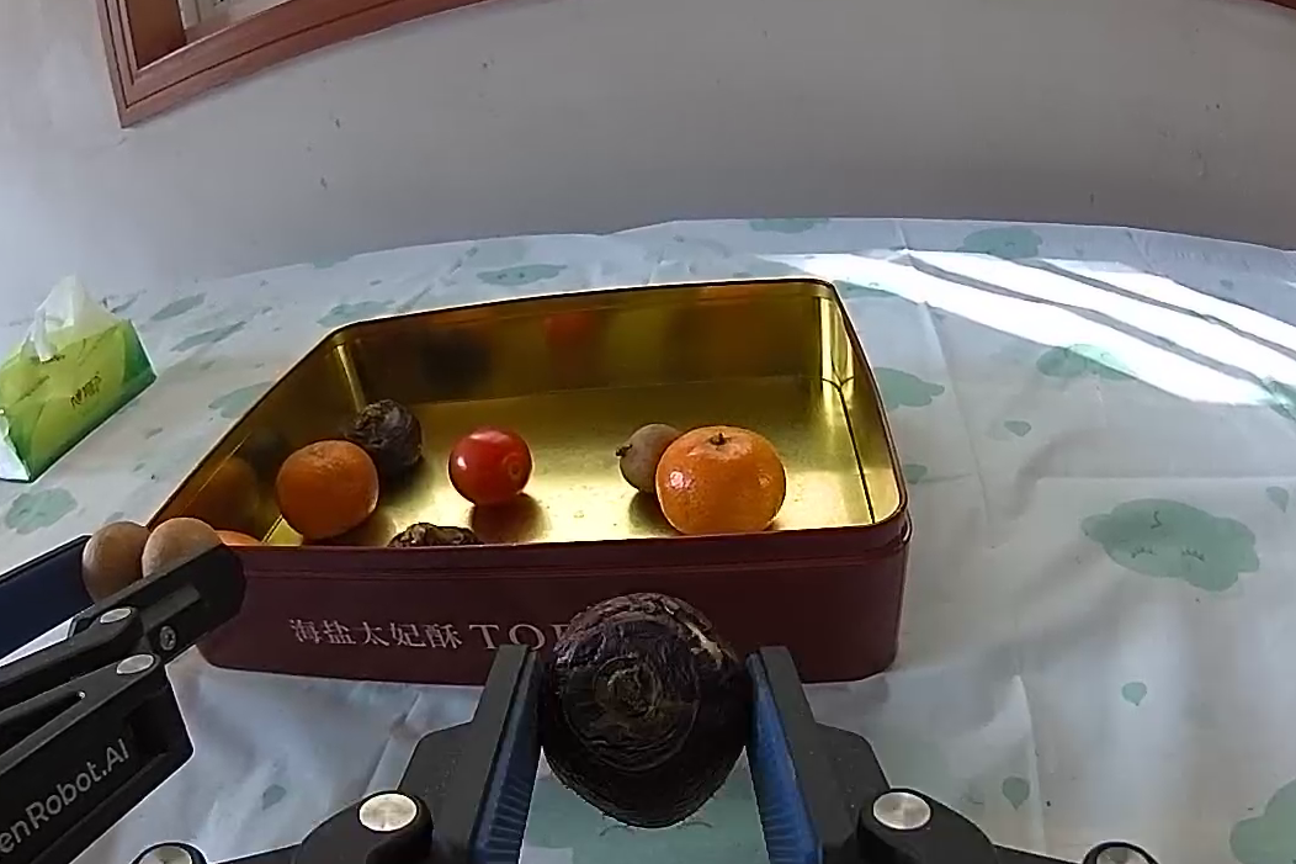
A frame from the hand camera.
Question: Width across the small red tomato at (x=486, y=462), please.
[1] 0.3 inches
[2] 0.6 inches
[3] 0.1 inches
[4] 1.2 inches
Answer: 4

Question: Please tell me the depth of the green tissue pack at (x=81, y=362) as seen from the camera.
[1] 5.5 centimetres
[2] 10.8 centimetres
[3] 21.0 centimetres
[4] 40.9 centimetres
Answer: 4

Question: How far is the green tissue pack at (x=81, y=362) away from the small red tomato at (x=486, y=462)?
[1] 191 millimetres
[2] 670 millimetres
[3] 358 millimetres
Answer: 3

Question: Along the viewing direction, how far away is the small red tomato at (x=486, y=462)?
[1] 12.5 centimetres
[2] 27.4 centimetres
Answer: 2

